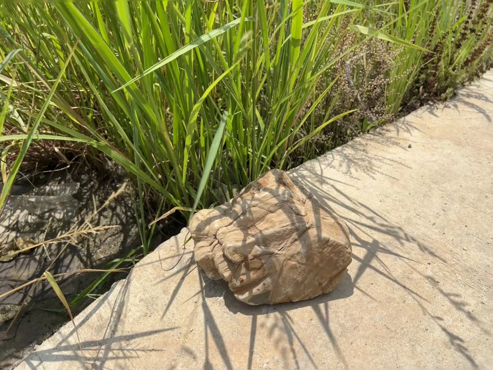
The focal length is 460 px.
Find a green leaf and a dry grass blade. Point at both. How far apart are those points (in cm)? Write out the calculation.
Green leaf: pixel (186, 49), depth ~ 53.3 cm
Dry grass blade: pixel (64, 302), depth ~ 54.2 cm
Gap in the image plane ~ 32.9 cm
Depth gap = 54.2 - 53.3 = 0.9 cm
Total distance = sqrt(gap in the image plane**2 + depth gap**2) = sqrt(32.9**2 + 0.9**2) = 32.9 cm
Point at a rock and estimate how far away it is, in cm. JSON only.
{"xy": [272, 242], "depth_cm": 61.8}
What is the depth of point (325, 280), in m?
0.64
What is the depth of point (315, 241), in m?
0.62
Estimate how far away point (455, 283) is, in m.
0.67
